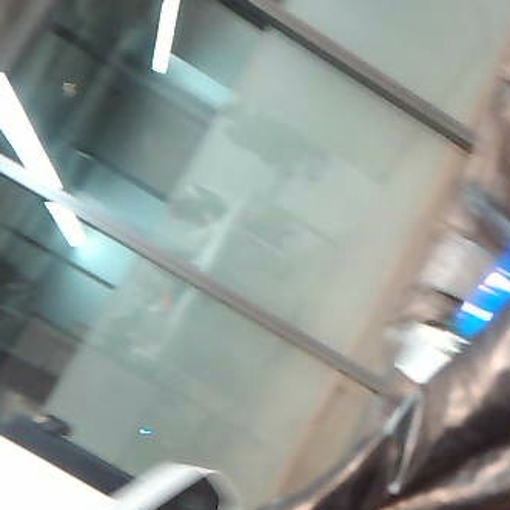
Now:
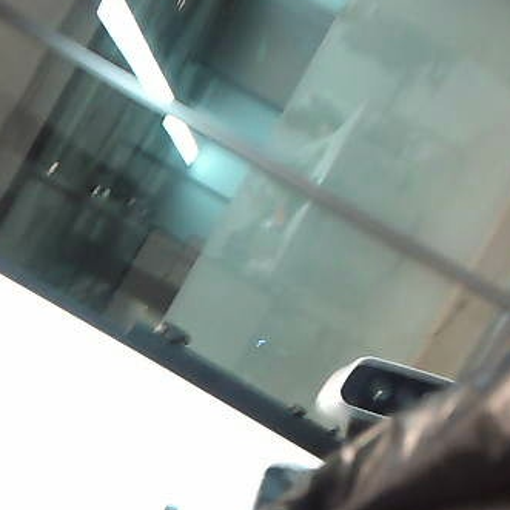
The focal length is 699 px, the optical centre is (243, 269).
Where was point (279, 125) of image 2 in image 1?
[164, 213]
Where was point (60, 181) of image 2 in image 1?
out of view
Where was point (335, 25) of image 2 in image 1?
[217, 121]
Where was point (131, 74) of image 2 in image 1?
[13, 159]
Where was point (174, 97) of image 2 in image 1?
[60, 183]
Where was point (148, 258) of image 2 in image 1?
[27, 345]
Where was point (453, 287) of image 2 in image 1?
[331, 373]
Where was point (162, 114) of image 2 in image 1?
[45, 200]
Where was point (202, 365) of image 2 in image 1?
[83, 457]
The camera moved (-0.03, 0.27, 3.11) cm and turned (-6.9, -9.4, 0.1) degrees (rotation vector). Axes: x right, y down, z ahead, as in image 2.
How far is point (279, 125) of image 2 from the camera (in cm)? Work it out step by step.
In image 1: (164, 213)
Lens distortion: small
With the camera's turn undone = (164, 213) rotated by (6.9, 9.4, -0.1) degrees = (279, 127)
Shift in y = 127 - 125 = 2 px, too small to triangulate
Depth by eye ~ 260.2 cm
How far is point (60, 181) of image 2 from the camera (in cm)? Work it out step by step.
In image 1: out of view, so can't triangulate
Depth by eye ~ 309.9 cm
